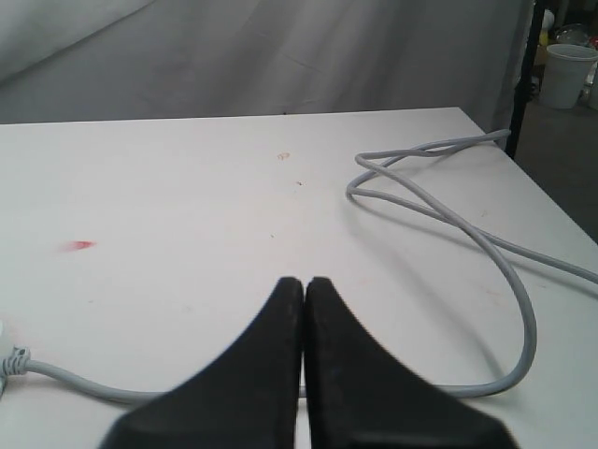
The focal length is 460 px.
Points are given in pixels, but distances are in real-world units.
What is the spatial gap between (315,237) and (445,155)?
0.232 metres

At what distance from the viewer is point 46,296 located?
37.5 cm

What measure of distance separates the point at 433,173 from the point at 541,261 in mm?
169

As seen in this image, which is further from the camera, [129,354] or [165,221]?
[165,221]

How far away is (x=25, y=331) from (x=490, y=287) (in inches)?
14.29

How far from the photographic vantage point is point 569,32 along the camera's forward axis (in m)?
2.623

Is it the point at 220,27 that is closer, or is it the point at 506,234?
the point at 506,234

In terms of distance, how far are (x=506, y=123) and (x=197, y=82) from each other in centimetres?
66.6

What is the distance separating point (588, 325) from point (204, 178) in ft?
1.289

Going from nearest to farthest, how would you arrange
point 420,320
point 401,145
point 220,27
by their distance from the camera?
point 420,320 < point 401,145 < point 220,27

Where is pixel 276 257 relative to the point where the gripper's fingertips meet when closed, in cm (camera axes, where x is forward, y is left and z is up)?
(29.5, 2.1, -1.5)

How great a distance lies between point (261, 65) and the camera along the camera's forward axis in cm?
93.6

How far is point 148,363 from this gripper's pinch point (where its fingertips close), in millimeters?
241

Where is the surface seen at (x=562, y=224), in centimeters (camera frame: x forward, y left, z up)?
(45.4, -25.8, -2.0)

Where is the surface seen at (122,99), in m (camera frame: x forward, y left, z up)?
(0.931, 0.352, 0.210)

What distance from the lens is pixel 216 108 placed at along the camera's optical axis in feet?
3.184

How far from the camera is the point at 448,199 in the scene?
1.615ft

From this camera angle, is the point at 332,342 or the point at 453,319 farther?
the point at 453,319

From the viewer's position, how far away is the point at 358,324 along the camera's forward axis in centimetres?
9.2

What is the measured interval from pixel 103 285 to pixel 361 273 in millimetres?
217

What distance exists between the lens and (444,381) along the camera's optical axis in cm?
31.0

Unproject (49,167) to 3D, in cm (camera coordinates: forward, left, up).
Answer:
(54.9, 29.3, 4.3)

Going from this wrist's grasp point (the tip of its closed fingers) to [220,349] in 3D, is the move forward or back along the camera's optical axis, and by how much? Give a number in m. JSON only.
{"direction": "forward", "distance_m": 0.211}

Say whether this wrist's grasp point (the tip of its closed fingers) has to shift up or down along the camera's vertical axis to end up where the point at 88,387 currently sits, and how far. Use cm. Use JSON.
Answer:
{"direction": "down", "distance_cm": 8.6}

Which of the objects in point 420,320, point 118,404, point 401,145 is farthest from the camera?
point 401,145

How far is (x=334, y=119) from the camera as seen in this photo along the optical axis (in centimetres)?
67.2

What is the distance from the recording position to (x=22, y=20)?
2.689ft
